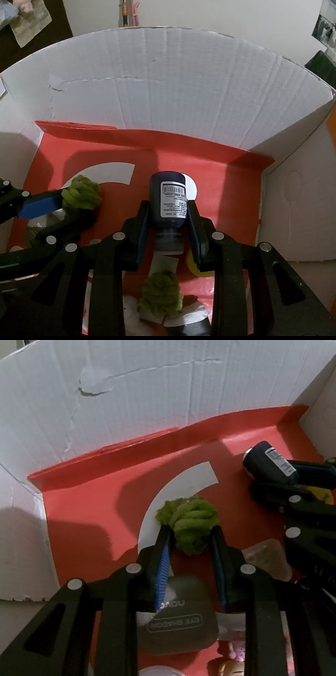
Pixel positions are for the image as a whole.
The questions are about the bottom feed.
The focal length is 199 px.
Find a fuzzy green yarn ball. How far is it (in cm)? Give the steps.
Pixel: (189, 516)
Endpoints: (174, 539), (203, 498)
Span in the image = √((203 - 174)² + (539 - 498)²) = 50 px
Physical span ≈ 3.1 cm
Depth = focal length × physical span / span in the image = 199 × 3.1 / 50 = 12.3 cm
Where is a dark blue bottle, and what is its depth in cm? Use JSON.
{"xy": [265, 459], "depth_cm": 13.3}
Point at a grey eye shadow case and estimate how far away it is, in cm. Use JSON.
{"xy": [181, 616], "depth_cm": 8.7}
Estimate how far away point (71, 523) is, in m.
0.12
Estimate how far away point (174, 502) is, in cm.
13.0
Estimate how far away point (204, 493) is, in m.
0.14
